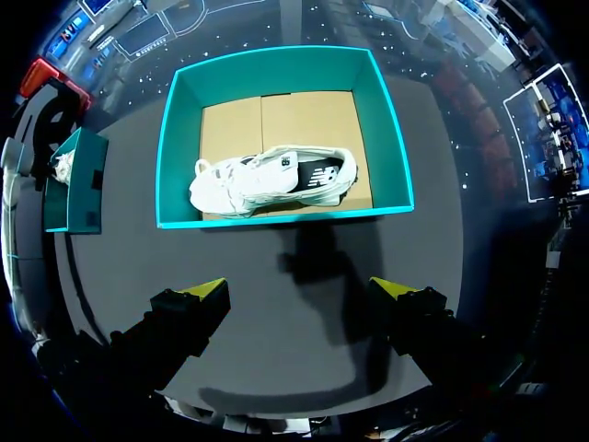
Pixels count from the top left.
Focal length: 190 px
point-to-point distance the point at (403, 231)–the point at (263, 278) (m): 0.307
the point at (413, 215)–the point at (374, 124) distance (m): 0.215
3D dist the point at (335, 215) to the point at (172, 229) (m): 0.353
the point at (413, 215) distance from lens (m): 0.379
